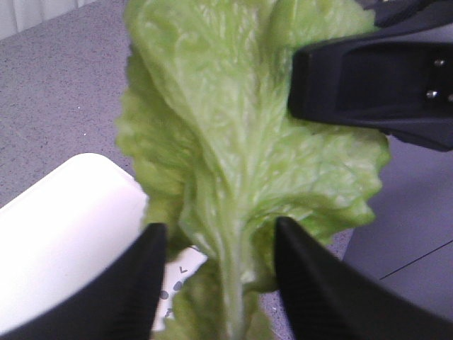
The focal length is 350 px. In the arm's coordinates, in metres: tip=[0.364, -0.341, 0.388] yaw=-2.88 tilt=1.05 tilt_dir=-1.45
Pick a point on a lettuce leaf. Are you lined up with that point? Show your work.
Lettuce leaf: pixel (225, 163)
Going straight down, the gripper lands at: (218, 242)
Offset right in the picture ≈ -0.005 m, ignoring height (the point only appears right of the landing spot because of the viewpoint)
Offset up in the picture ≈ 0.016 m
Picture right, in the arm's axes = (cos(yaw), sin(yaw)) = (cos(-2.88), sin(-2.88)) = (-0.966, -0.259)
Picture up, in the arm's axes = (-sin(yaw), cos(yaw)) = (0.259, -0.966)
Move = offset right · picture right + offset up · picture up = -0.005 · (-0.966, -0.259) + 0.016 · (0.259, -0.966) = (0.009, -0.014) m
Target = tip + move = (0.364, -0.341) + (0.009, -0.014) = (0.373, -0.355) m
Distance to move = √(0.009² + (-0.014)²) = 0.017 m
Lined up (within 0.02 m)? 0.017 < 0.02, so yes
